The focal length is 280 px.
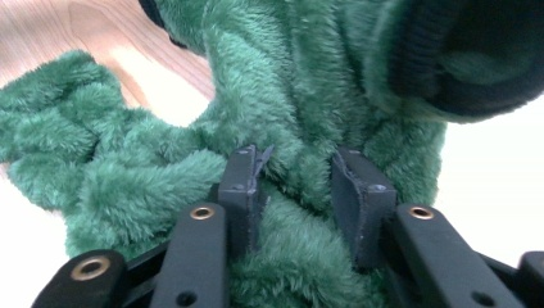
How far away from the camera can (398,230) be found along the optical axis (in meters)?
0.07

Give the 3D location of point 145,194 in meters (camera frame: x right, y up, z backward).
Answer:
(-0.043, -0.014, -0.094)

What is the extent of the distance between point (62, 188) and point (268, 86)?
9.4 cm

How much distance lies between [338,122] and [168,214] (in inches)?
2.57

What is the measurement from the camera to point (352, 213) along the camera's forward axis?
0.08 meters

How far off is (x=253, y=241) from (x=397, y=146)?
5.7 centimetres

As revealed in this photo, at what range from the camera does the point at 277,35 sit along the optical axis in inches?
4.64

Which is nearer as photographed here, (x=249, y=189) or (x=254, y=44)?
(x=249, y=189)

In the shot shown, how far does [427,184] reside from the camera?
0.306 ft

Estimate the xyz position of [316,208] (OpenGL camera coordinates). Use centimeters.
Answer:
(1.5, -1.9, -9.6)

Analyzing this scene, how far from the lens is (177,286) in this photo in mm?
49

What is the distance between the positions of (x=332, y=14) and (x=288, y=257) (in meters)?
0.09

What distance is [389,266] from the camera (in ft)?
0.23

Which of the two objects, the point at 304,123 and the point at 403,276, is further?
the point at 304,123

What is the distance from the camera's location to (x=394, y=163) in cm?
9.4

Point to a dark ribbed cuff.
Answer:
(449, 71)

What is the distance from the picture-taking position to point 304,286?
0.08m

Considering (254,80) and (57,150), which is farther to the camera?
(57,150)

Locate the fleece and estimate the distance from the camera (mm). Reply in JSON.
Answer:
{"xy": [282, 96], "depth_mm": 99}
